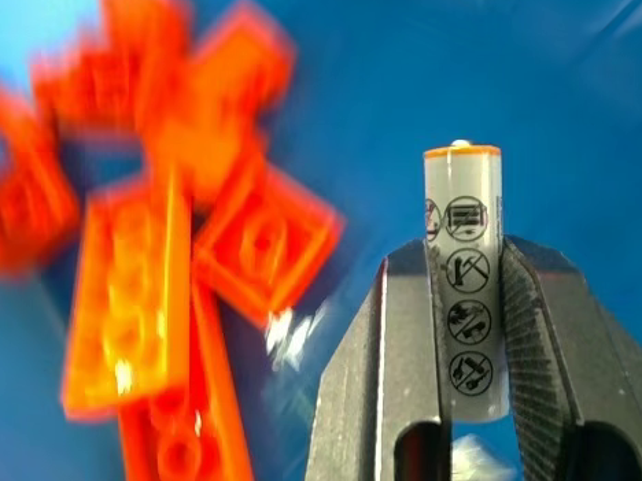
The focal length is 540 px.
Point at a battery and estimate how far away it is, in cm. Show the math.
Pixel: (464, 170)
Opposite edges: (461, 141), (470, 421)
Size in the image = sqrt((470 - 461)^2 + (421 - 141)^2) = 280 px
Actual size ≈ 5.0 cm
Distance = focal length * actual size / size in the image = 540 * 5.0 / 280 = 9.6 cm
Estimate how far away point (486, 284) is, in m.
0.094
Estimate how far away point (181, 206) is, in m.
0.160
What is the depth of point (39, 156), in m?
0.183
